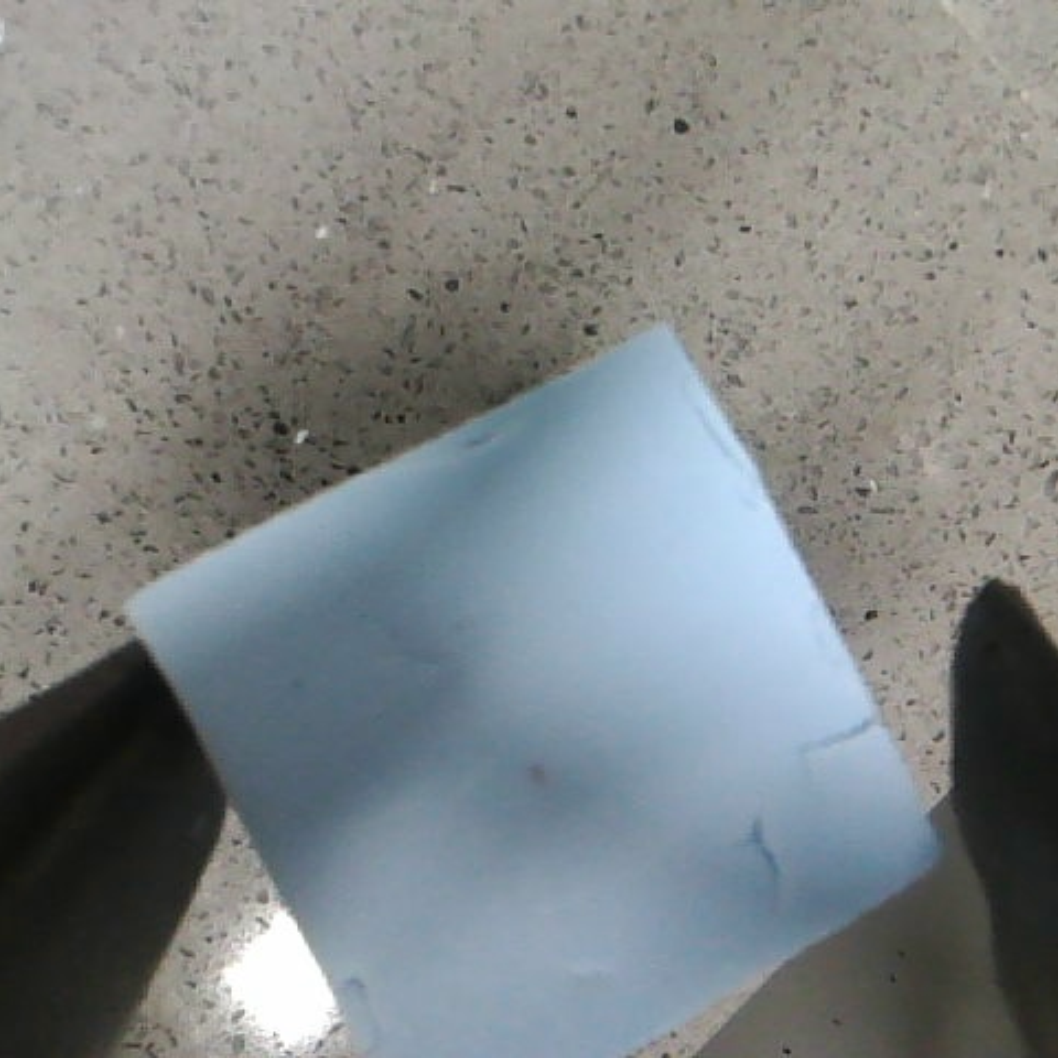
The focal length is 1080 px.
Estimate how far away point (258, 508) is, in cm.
21.5
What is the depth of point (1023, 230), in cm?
23.5
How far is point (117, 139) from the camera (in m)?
0.214
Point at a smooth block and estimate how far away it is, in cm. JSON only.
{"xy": [530, 704], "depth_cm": 9.8}
